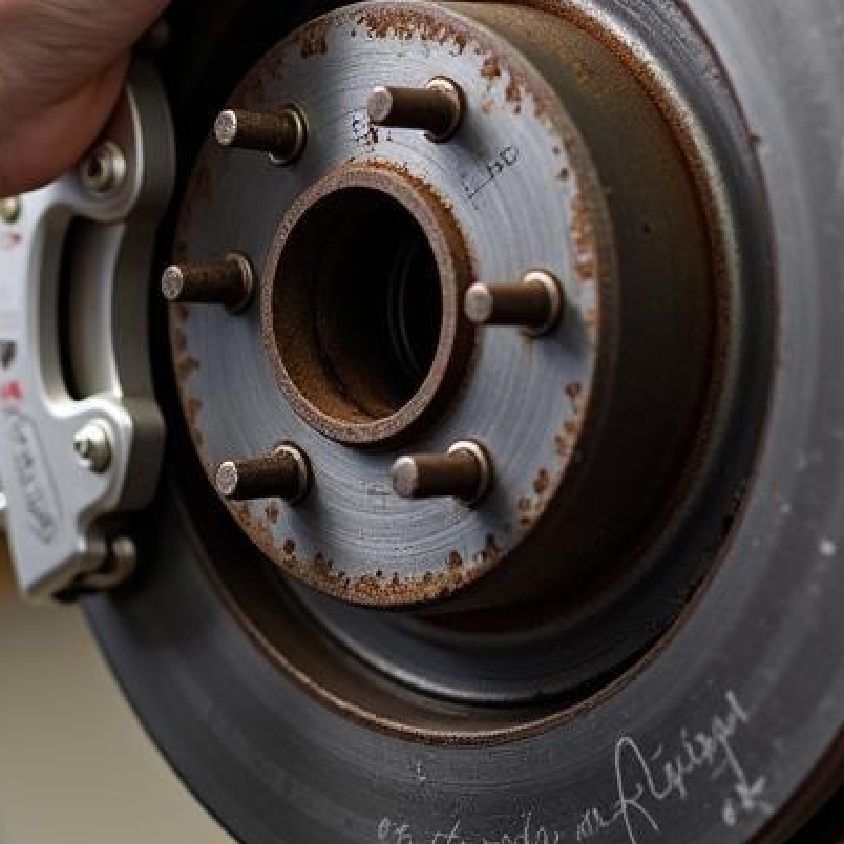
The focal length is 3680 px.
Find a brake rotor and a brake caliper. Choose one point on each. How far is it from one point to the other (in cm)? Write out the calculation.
Brake rotor: pixel (683, 315), depth ≈ 81.7 cm
Brake caliper: pixel (76, 353), depth ≈ 94.3 cm
Difference across the image ≈ 14.9 cm
Depth difference = 94.3 - 81.7 = 12.6 cm
Distance = √(difference across the image² + depth difference²) = √(14.9² + 12.6²) = 19.5 cm
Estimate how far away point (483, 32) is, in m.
0.832
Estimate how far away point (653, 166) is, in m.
0.821
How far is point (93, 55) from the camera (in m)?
0.943
